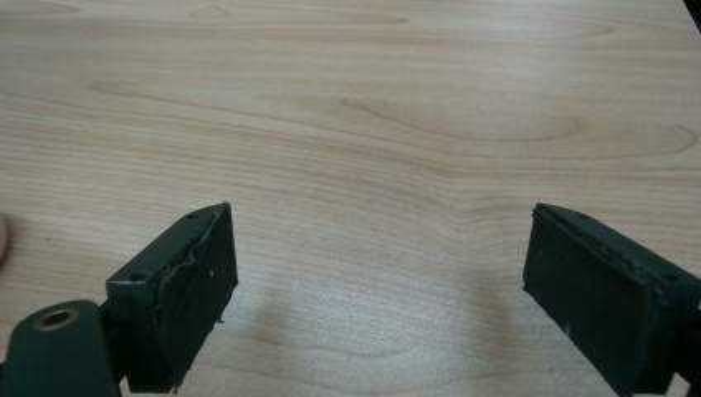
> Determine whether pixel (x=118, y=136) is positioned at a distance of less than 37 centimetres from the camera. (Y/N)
Y.
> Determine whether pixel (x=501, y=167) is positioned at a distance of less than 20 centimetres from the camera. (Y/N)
Y.
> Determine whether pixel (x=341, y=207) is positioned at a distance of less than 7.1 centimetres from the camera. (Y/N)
N.
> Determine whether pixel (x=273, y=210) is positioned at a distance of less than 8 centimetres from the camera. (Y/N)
N.
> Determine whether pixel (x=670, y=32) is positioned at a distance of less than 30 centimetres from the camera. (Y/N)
Y.
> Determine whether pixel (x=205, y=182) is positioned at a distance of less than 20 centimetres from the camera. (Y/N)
Y.
